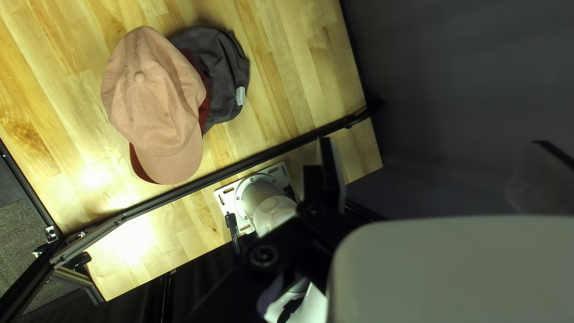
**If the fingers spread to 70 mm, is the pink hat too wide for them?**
yep

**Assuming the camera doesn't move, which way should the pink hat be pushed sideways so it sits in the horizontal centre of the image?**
right

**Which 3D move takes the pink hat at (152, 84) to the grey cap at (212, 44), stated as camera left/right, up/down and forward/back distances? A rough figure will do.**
78 mm to the right, 101 mm up, 91 mm forward

